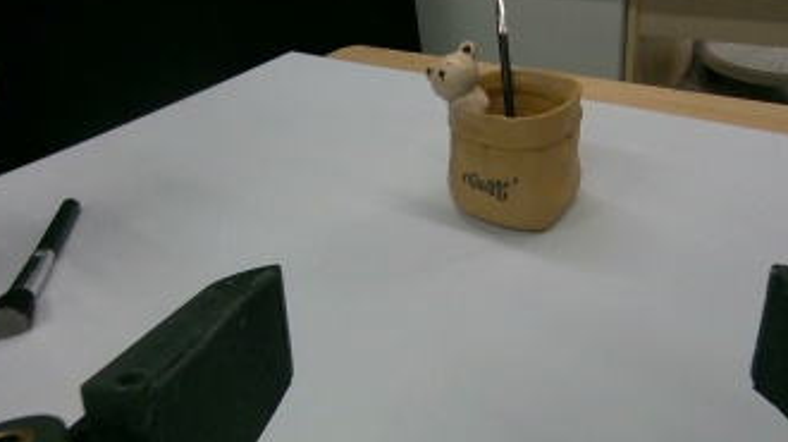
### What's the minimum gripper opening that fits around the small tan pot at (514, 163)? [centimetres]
7.3 centimetres

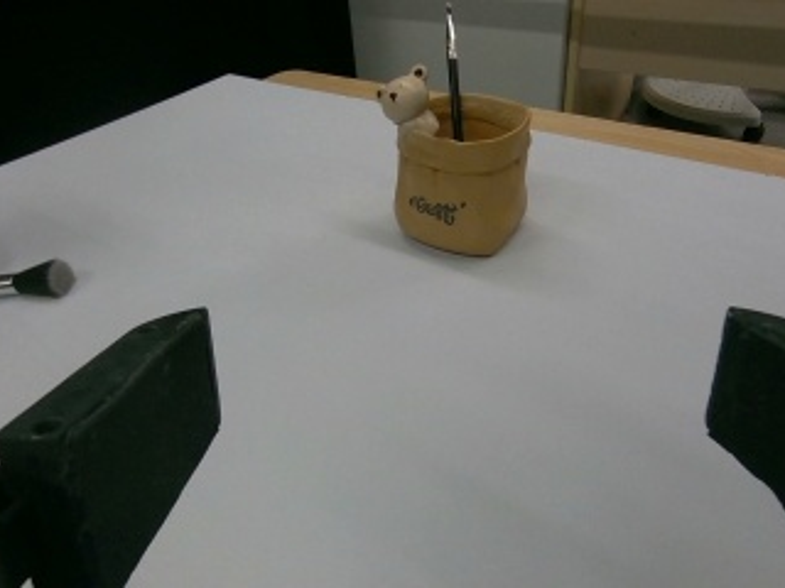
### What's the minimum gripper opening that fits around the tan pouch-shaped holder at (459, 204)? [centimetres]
7.3 centimetres

